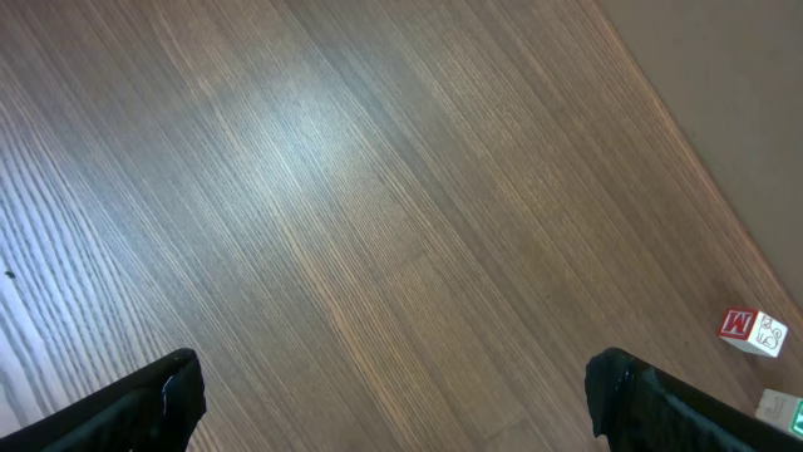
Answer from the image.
From the tips of the fingers, how far is it to the cube at pixel column 750, row 330?
About 39.7 centimetres straight-line.
